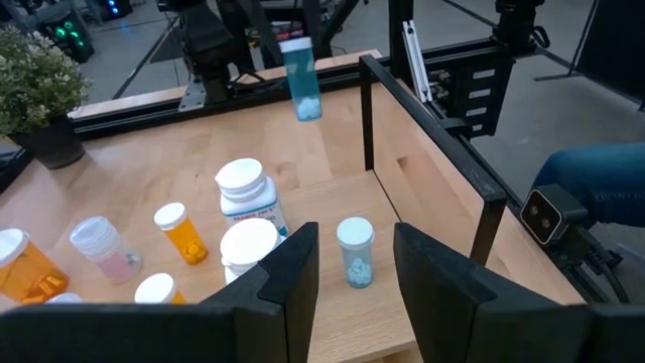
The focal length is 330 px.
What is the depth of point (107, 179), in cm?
52.4
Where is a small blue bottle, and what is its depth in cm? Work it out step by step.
Position in the image: (296, 48)
Edge pixels: (295, 40), (310, 120)
Size in pixels = sqrt((310 - 295)^2 + (120 - 40)^2) = 81 px
Actual size: about 6.2 cm
Distance from the camera = focal length * actual size / size in pixels = 330 * 6.2 / 81 = 25.3 cm
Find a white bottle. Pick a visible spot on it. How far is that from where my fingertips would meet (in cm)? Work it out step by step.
Where the fingertips would meet: at (355, 241), depth: about 11.0 cm
White bottle: at (249, 201), depth: about 27.2 cm
Ahead = object depth - fingertip depth = 27.2 - 11.0 = 16.2 cm
Right of the fingertips: about -7.3 cm
Down from the fingertips: about -0.5 cm
Total distance = sqrt(ahead^2 + right^2 + down^2) = sqrt(16.2^2 + (-7.3)^2 + (-0.5)^2) = 17.8 cm
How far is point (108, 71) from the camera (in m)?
3.494
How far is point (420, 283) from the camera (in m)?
0.081
